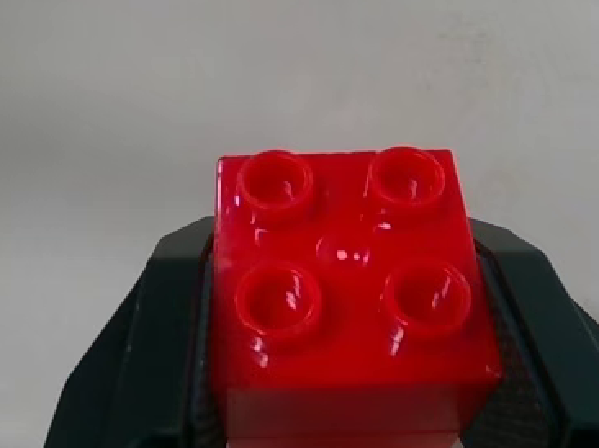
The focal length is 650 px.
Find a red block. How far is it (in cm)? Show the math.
Position in the image: (354, 352)
Opposite edges: (213, 314), (485, 304)
Size in pixels = sqrt((485 - 213)^2 + (314 - 304)^2) = 272 px
Physical size ≈ 3.0 cm
Distance = focal length * physical size / size in pixels = 650 * 3.0 / 272 = 7.2 cm
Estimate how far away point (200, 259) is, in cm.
7.7
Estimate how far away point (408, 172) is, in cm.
7.9
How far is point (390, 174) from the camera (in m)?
0.08
